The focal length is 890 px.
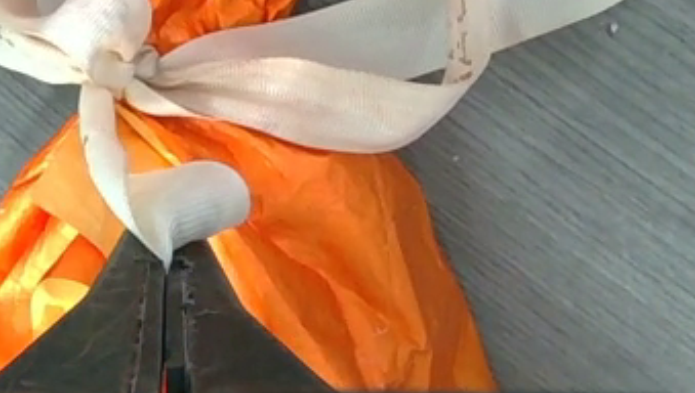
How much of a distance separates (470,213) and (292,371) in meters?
0.181

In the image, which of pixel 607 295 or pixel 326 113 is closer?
pixel 326 113

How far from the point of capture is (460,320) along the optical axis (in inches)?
9.96

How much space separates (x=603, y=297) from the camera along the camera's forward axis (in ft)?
0.856

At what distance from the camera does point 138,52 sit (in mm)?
199

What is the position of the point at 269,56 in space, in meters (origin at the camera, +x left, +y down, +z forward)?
(0.020, -0.036, 0.226)

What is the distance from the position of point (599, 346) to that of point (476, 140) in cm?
6.7

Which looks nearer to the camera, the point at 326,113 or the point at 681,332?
the point at 326,113

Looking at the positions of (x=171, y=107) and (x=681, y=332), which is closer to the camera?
(x=171, y=107)

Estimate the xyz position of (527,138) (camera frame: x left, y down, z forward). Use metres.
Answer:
(-0.047, -0.016, 0.253)

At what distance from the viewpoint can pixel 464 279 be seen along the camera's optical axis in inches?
10.54

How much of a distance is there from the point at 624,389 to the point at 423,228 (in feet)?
0.249

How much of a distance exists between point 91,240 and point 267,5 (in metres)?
0.080

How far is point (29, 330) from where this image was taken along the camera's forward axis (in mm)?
245

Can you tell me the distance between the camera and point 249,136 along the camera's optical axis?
0.208 m

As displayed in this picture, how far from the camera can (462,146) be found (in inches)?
10.13

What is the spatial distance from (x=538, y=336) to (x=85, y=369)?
0.203 meters

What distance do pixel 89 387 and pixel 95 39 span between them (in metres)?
0.131

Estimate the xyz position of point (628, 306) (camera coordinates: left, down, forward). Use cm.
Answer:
(-7.4, 2.9, 26.0)

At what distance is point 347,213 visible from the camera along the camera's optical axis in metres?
0.215

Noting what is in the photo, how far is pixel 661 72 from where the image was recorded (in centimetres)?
24.2
